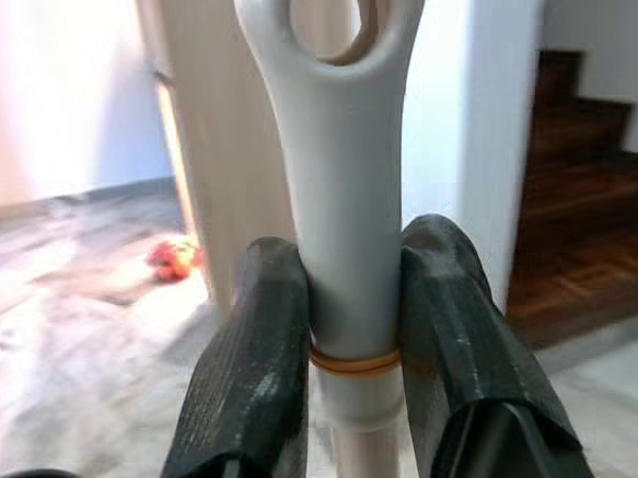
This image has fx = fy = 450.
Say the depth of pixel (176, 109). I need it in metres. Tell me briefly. The depth of pixel (176, 109) is 0.993 metres.
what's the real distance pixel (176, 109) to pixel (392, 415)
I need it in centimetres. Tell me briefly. Measured in 3D, the distance from pixel (176, 109) to pixel (392, 415) is 100.6 centimetres.
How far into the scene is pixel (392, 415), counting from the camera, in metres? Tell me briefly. The z-distance from the camera to pixel (392, 415) is 0.103 metres.
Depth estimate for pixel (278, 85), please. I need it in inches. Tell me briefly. The estimated depth of pixel (278, 85) from the camera is 2.7 inches.
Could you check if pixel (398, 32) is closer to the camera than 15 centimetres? yes
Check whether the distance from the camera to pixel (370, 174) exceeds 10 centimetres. no
